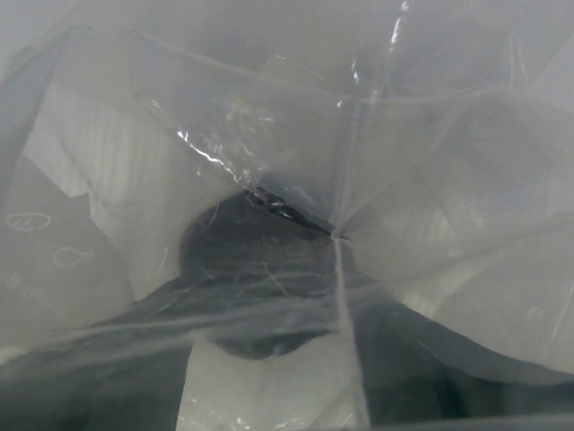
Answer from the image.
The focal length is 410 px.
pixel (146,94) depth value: 15.8 cm
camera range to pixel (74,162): 16.6 cm
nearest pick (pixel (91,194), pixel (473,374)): Pixel (473,374)
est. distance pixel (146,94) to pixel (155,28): 2.6 cm
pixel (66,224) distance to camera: 16.7 cm
